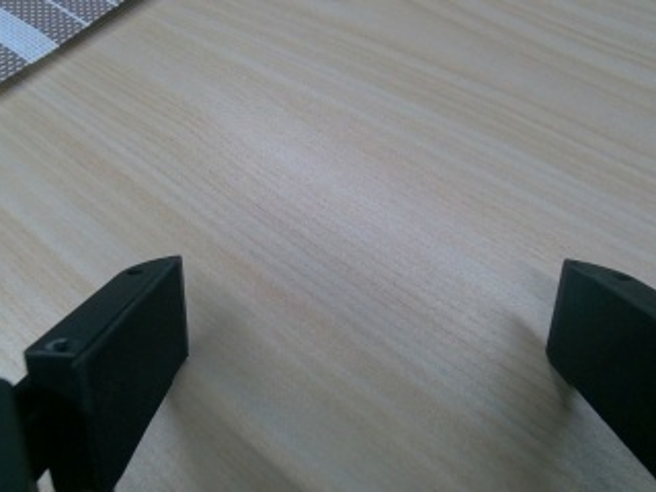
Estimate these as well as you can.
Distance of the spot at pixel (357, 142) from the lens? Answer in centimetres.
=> roughly 13.2 cm
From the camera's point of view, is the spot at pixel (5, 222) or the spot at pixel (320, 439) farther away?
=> the spot at pixel (5, 222)
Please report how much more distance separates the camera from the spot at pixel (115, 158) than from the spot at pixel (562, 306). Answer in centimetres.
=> roughly 4.4 cm
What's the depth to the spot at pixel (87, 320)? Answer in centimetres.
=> roughly 6.2 cm
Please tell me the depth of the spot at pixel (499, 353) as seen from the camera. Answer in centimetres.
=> roughly 10.3 cm
